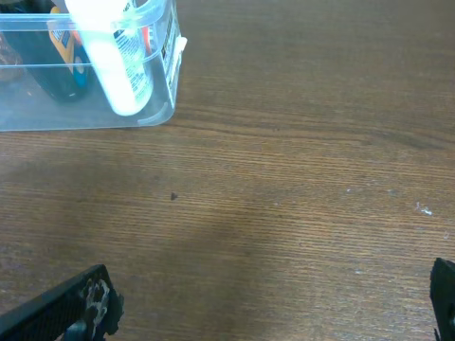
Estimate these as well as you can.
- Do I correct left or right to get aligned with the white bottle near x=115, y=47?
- It's left for the white bottle near x=115, y=47.
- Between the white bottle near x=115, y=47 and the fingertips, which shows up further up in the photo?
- The white bottle near x=115, y=47 is further up in the photo.
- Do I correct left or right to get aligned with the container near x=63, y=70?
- It's left for the container near x=63, y=70.
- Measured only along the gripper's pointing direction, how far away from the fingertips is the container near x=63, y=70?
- It's 5.3 in.
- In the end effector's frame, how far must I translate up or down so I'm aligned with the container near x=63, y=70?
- It's 1.9 in up in the gripper's frame.
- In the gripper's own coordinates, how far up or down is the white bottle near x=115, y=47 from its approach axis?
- Move the gripper 2.4 in up.
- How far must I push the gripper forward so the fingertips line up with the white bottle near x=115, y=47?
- Roughly 5.0 in.
